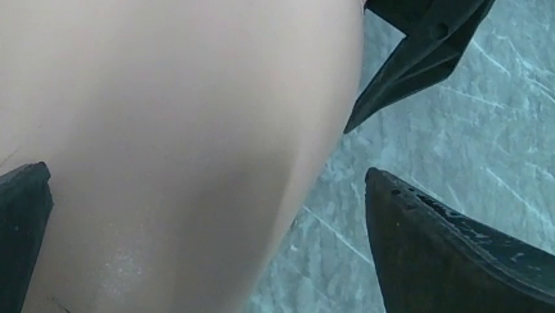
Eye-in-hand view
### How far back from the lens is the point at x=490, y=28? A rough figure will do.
It's roughly 51 centimeters from the lens.

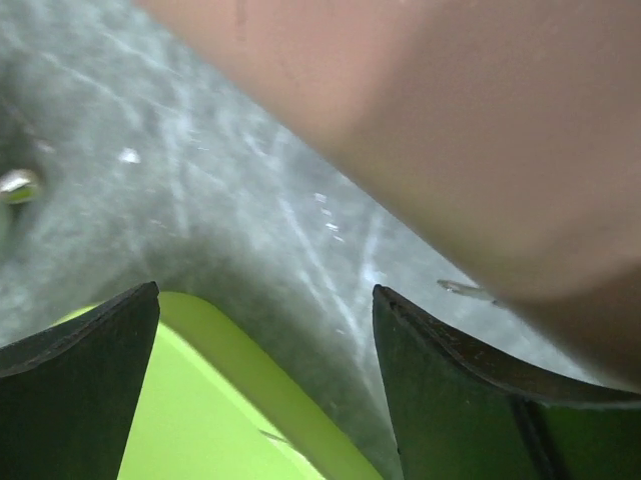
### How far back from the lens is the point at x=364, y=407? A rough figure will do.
It's roughly 32 centimeters from the lens.

